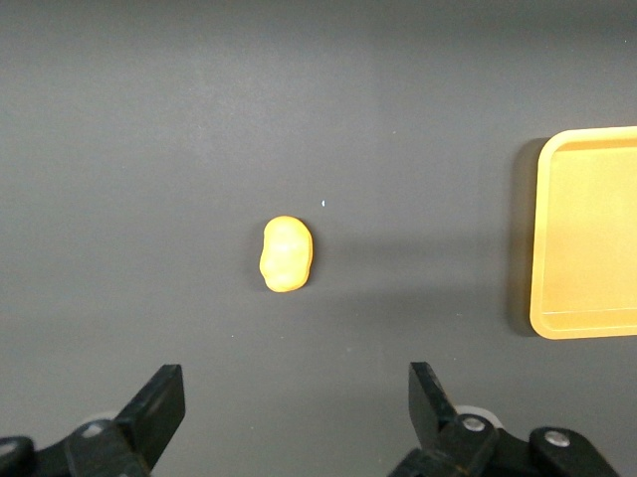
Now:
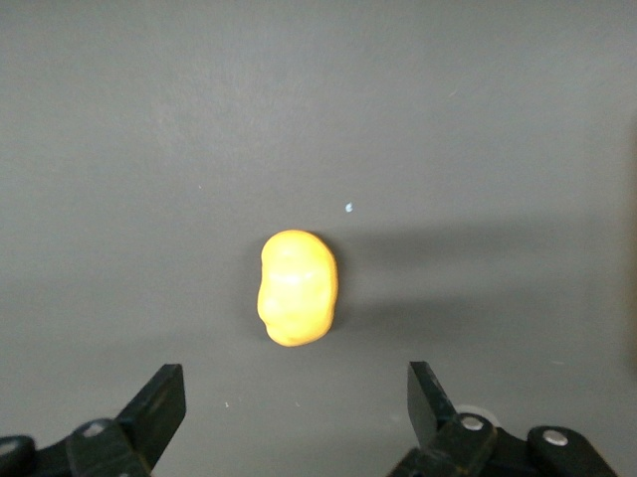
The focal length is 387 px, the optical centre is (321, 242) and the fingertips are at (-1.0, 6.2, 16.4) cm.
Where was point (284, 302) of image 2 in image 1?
[278, 262]
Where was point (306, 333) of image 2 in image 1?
[291, 284]
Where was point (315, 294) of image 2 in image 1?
[298, 258]
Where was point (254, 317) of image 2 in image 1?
[256, 272]
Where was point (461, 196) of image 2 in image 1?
[397, 200]
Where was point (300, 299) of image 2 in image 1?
[288, 260]
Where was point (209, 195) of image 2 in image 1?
[229, 189]
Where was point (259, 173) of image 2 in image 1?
[264, 177]
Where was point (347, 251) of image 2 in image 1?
[320, 232]
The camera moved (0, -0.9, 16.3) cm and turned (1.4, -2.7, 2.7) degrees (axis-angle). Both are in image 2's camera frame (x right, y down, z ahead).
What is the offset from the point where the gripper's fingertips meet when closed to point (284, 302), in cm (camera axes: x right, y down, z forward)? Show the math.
Same point in image 1: (278, 262)
Lens distortion: small
With the camera's turn undone = (278, 262) rotated by (-1.4, 2.7, -2.7) degrees = (298, 273)
Shift in y = 273 - 302 = -29 px
Pixels from centre = 273 - 242 = 31 px
Depth = (focal length * move down - pixels from centre * move ahead) / shift = (387 * (-0.9) - 31 * 16.3) / (-29) = (-348.3 - 505.3) / (-29) = -853.6 / (-29) = 29.4 cm
Right of the camera = (x - centre x) * depth / focal length = (284 - 321) * 29.4 / 387 = -2.8 cm
Down from the camera = (y - centre y) * depth / focal length = (302 - 242) * 29.4 / 387 = 4.6 cm
Offset = (right, down, depth) - fingertips = (-2.8, 4.6, 29.4) - (-1.0, 6.2, 16.4) = (-1.8, -1.6, 13.0) cm
Is that point where the fingertips would close? no
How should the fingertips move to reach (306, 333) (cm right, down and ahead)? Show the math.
Same point in image 1: (291, 284)
Lens distortion: small
With the camera's turn undone = (291, 284) rotated by (-1.4, 2.7, -2.7) degrees = (311, 294)
Shift in y = 294 - 333 = -39 px
Pixels from centre = 294 - 242 = 52 px
Depth = (focal length * move down - pixels from centre * move ahead) / shift = (387 * (-0.9) - 52 * 16.3) / (-39) = (-348.3 - 847.6) / (-39) = -1195.9 / (-39) = 30.7 cm
Right of the camera = (x - centre x) * depth / focal length = (306 - 321) * 30.7 / 387 = -1.2 cm
Down from the camera = (y - centre y) * depth / focal length = (333 - 242) * 30.7 / 387 = 7.2 cm
Offset = (right, down, depth) - fingertips = (-1.2, 7.2, 30.7) - (-1.0, 6.2, 16.4) = (-0.2, 1.0, 14.3) cm
Is that point where the fingertips would close? no
